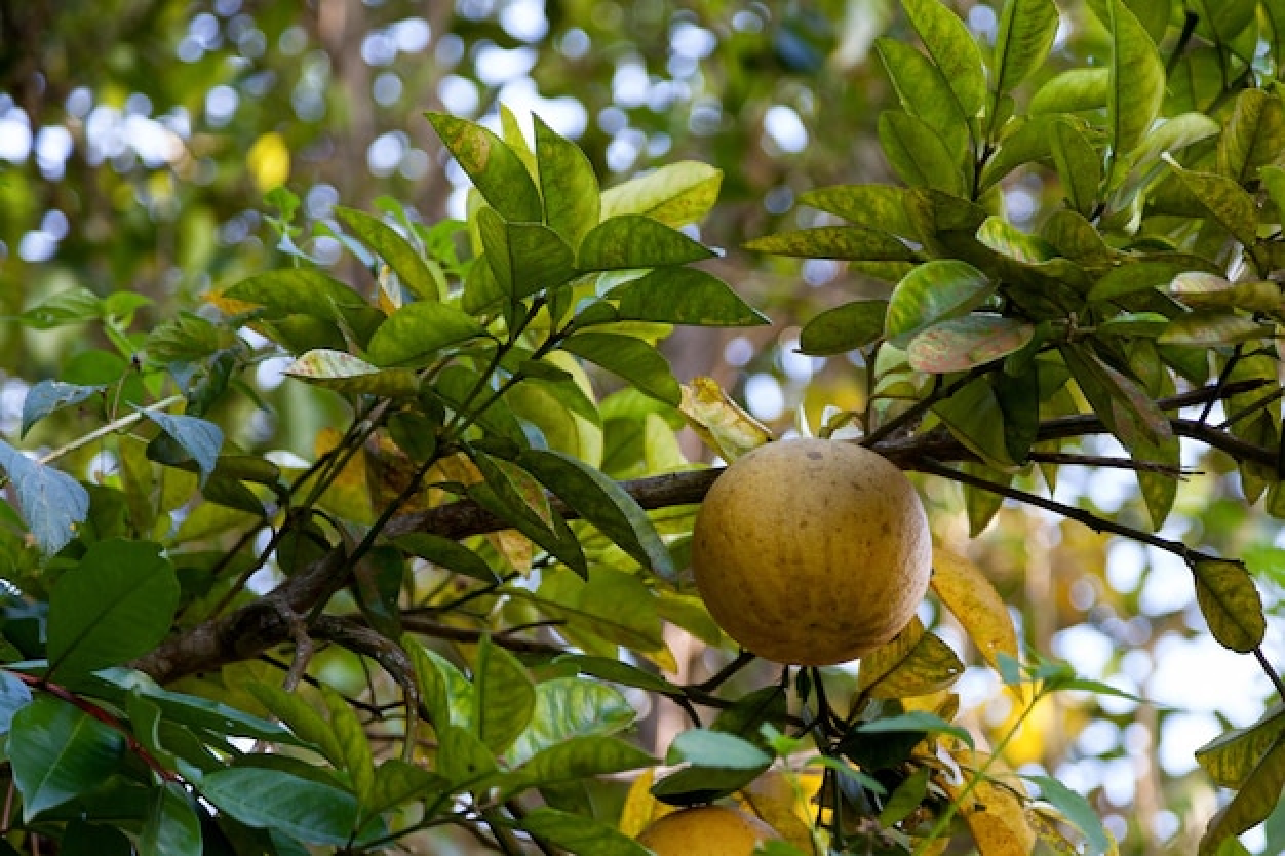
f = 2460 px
If I'm looking through this camera, how far away is the yellow citrus fruit near x=811, y=551, in centimeters?
About 103.4 cm.

From where the camera sits, does point x=729, y=491 lie nearer than point x=134, y=493?
Yes.

Estimate the camera's range to the broad green leaf near x=836, y=243. Report lengths in centimeters.
About 109.1 cm.

Where along the depth axis is the yellow leaf near x=974, y=604, counting from the camera, in centimeters?
About 120.5 cm.

i need the depth for point x=850, y=491
Report lengths in centimeters.
About 103.9 cm.

How far into the scene is point x=1269, y=130, counting from the camera, in centimeters?
About 106.9 cm.

What distance is there between the broad green leaf near x=836, y=243 and point x=850, y=491, in centimeters?
About 12.0 cm.

